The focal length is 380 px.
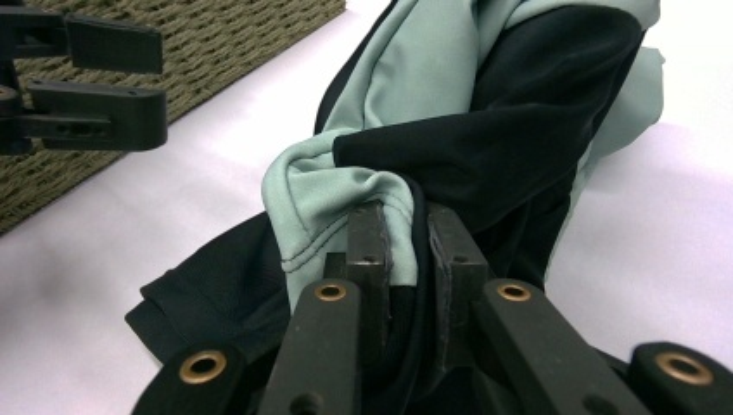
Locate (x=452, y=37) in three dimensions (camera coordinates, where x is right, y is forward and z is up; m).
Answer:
(0.027, 0.116, 0.053)

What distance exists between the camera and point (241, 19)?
31.7 centimetres

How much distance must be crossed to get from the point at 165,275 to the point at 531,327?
7.01 inches

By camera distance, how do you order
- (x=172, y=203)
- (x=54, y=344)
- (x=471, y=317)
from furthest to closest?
(x=172, y=203) → (x=54, y=344) → (x=471, y=317)

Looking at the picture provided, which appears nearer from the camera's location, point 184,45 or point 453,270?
point 453,270

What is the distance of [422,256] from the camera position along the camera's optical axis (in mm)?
89

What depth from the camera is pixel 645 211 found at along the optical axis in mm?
167

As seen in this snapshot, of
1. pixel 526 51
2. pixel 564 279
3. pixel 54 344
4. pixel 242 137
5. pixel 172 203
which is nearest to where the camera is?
pixel 526 51

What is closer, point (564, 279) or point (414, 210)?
point (414, 210)

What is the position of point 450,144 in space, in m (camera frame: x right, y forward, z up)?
(0.023, 0.104, 0.017)

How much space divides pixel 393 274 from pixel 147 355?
144 millimetres

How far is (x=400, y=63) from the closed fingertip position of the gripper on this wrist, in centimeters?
5.9

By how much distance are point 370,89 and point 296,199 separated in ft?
0.181

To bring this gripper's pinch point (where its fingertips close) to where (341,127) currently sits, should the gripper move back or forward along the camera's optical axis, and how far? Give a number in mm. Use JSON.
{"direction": "forward", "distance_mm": 29}

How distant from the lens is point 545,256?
15.2 cm

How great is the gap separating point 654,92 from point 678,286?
0.086 metres

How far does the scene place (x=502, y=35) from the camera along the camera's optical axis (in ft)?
0.378

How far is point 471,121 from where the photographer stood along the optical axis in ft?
0.327

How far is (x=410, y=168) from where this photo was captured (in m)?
0.113

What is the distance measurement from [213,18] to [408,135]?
268mm

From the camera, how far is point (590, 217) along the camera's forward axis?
0.171 metres

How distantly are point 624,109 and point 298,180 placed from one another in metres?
0.147

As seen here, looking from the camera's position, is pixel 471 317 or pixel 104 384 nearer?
pixel 471 317

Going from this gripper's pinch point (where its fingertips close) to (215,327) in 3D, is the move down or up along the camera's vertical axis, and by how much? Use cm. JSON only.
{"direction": "down", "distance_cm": 4.6}

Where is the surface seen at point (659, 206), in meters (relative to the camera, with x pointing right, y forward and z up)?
(0.132, 0.168, 0.000)

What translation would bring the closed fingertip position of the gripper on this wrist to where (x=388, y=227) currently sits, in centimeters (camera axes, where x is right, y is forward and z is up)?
(-0.3, -1.7, 0.1)

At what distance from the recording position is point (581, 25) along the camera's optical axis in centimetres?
9.6
